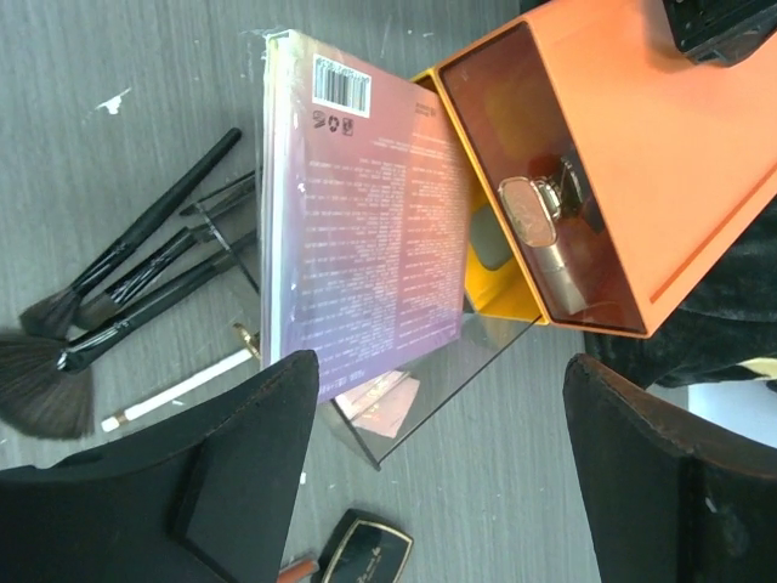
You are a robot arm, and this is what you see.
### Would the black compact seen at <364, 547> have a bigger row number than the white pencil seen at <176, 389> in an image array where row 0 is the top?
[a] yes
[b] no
[a] yes

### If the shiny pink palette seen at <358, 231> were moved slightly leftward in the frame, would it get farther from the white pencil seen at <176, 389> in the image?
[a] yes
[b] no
[b] no

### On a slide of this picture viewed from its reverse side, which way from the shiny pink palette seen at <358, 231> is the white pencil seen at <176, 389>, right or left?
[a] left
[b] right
[b] right

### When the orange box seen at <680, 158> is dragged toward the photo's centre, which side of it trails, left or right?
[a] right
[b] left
[a] right

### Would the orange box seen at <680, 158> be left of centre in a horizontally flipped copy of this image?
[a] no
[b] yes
[b] yes

